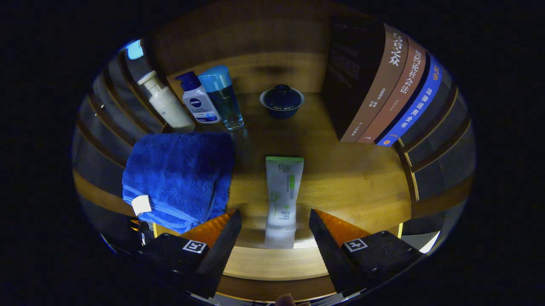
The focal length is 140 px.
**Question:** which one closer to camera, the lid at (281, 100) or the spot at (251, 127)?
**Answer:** the lid at (281, 100)

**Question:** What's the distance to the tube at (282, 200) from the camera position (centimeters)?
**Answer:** about 17.1 centimeters

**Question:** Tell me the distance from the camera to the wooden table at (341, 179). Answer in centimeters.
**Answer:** about 19.8 centimeters

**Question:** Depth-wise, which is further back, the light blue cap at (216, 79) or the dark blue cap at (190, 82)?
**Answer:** the dark blue cap

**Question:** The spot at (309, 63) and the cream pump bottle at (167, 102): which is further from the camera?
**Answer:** the spot at (309, 63)

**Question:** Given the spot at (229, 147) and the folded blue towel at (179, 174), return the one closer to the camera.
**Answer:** the folded blue towel at (179, 174)

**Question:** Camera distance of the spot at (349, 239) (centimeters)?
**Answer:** about 7.4 centimeters

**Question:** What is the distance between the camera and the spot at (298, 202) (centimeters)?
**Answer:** about 18.5 centimeters

